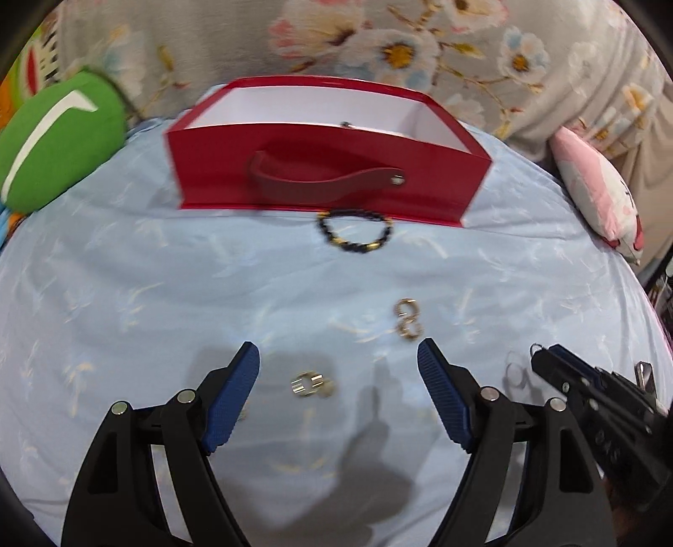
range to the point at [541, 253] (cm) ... 27
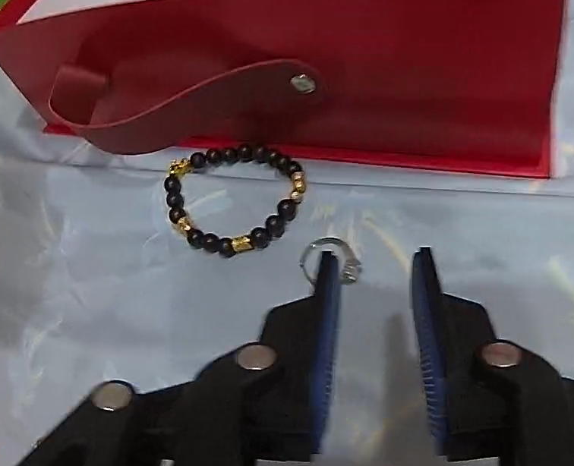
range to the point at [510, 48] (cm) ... 13
